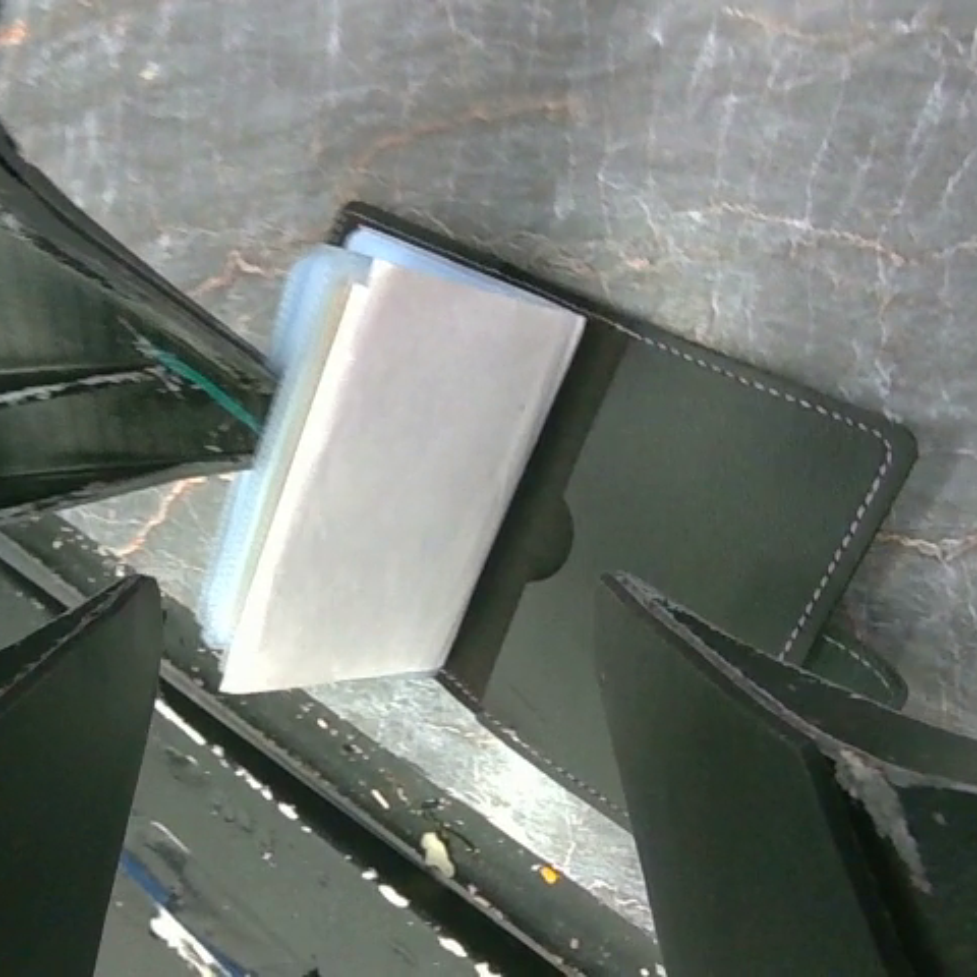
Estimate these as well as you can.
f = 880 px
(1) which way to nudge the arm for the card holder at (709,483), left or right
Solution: right
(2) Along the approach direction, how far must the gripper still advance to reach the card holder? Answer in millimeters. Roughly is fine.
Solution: 38
